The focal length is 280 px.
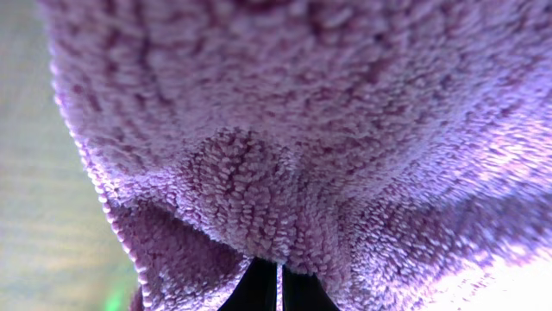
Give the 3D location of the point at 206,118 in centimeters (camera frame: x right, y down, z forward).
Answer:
(-1.6, -0.8, 6.2)

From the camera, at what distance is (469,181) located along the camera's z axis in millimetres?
82

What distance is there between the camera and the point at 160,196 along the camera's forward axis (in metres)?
0.08

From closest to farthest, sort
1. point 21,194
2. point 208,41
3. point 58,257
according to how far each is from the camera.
point 208,41, point 21,194, point 58,257

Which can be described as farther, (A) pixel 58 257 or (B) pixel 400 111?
(A) pixel 58 257

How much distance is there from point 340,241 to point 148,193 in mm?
62

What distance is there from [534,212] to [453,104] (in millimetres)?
51

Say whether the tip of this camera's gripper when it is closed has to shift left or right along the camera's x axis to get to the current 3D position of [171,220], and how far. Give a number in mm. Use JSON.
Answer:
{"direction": "left", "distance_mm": 31}

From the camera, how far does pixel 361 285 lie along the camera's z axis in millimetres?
108

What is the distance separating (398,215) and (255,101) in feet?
0.21

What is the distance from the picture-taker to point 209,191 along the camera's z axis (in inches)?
2.99

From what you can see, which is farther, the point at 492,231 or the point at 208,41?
the point at 492,231

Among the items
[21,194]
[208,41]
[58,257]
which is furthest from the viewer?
[58,257]

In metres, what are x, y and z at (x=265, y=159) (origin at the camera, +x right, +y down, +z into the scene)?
(-0.003, 0.001, 0.072)

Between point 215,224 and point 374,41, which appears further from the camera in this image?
point 215,224

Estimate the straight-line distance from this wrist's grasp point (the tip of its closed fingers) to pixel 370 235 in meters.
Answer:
0.03

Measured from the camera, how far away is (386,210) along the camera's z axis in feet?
0.30

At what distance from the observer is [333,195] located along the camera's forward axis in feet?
0.28

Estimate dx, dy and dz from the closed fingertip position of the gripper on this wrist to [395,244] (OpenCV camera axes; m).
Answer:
(0.043, -0.003, 0.004)

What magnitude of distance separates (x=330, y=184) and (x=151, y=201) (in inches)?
2.02

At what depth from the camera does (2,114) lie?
0.186 feet

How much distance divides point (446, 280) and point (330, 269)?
1.96 inches

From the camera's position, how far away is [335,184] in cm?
8.1

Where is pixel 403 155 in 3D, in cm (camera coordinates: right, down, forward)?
(3.3, 0.0, 7.4)

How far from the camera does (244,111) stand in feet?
0.20

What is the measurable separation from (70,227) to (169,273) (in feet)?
0.11

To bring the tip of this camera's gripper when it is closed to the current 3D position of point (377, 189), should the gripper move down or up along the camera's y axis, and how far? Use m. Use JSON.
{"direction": "up", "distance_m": 0.023}
